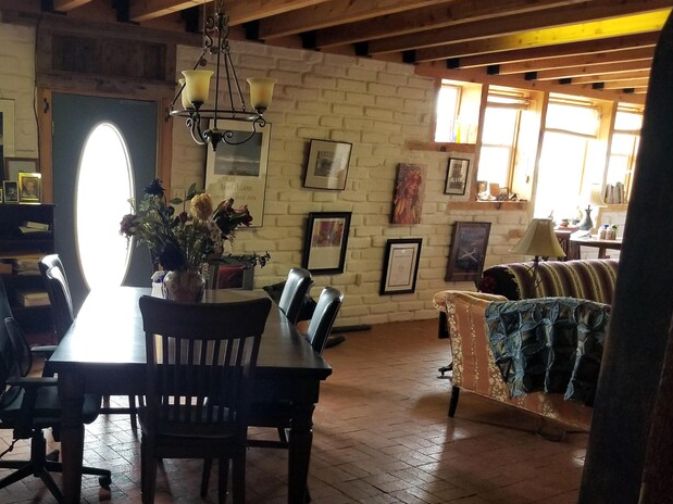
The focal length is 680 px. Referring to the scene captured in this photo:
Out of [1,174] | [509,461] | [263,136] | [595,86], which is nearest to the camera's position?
[509,461]

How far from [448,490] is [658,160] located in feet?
10.1

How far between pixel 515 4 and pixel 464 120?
10.3ft

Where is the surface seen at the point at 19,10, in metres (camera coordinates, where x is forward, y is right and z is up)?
(4.38, -2.05, 1.56)

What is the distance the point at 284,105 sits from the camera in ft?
18.0

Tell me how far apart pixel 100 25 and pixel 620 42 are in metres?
3.67

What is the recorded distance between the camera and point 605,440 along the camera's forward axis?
0.43 meters

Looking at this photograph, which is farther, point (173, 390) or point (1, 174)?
point (1, 174)

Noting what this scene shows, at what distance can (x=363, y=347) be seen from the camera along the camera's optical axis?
18.3 ft

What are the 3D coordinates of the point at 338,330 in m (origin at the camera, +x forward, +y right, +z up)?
(5.96, 0.02, -0.69)

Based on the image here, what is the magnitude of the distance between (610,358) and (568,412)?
3.37 m

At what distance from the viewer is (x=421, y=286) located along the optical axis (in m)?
6.65

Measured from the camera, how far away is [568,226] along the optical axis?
770 cm

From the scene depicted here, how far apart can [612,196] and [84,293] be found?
6094 millimetres

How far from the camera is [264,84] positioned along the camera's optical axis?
285 centimetres

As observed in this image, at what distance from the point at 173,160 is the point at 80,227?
826mm

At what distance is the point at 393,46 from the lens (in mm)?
5469

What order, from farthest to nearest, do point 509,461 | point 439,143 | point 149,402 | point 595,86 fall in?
1. point 595,86
2. point 439,143
3. point 509,461
4. point 149,402

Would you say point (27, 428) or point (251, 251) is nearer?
point (27, 428)

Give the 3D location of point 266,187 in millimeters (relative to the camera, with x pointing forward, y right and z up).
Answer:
(5503, -564, 525)

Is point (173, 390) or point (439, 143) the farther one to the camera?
point (439, 143)

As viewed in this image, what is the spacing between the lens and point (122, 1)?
465cm

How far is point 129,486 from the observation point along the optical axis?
301 centimetres
